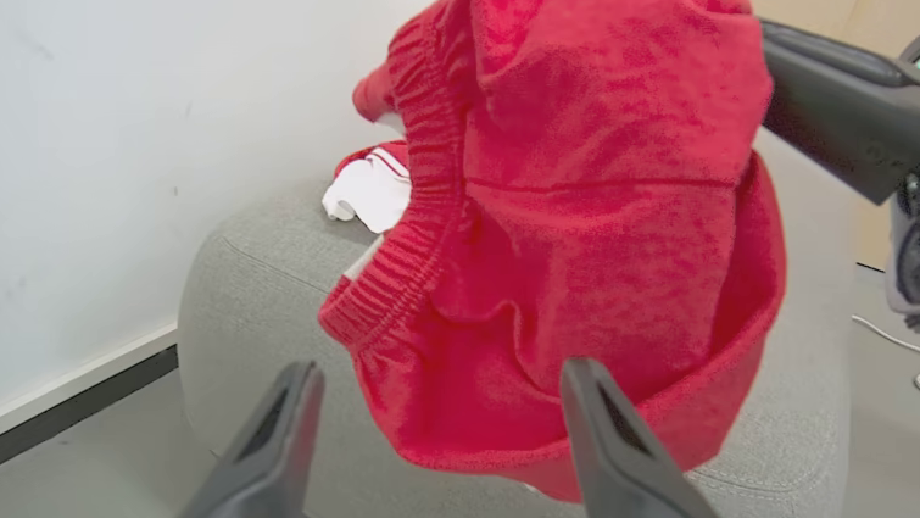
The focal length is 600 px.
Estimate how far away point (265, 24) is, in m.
0.742
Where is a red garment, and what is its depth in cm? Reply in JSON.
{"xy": [587, 244], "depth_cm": 13.3}
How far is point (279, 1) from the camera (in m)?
0.743
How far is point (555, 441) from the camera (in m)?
0.157
